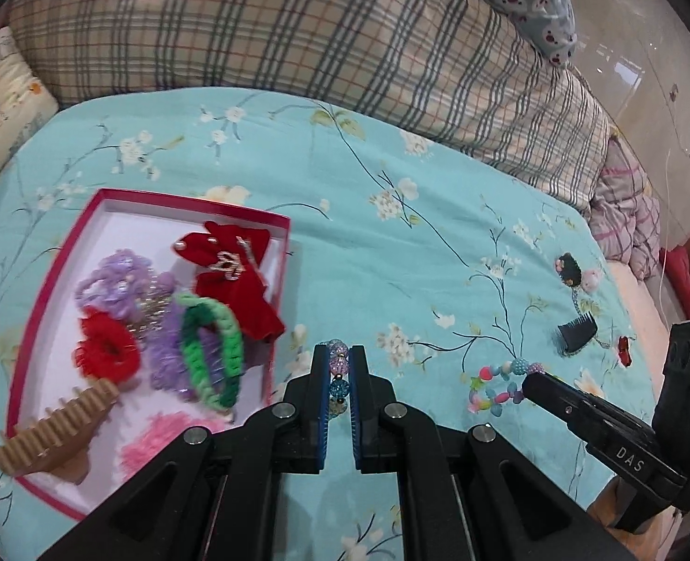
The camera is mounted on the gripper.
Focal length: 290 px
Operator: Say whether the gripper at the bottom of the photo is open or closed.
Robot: Slightly open, nearly closed.
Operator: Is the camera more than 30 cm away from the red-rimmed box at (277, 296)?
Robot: no
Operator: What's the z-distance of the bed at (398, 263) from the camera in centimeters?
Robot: 32.3 cm
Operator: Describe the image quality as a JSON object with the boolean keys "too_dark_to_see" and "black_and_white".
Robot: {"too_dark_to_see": false, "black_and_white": false}
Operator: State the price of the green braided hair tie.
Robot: Can't tell from the photo.
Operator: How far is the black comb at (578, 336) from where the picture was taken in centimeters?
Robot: 32.7 cm
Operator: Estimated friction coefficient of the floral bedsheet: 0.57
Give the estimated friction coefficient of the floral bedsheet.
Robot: 0.57
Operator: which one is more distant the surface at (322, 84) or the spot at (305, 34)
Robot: the surface at (322, 84)
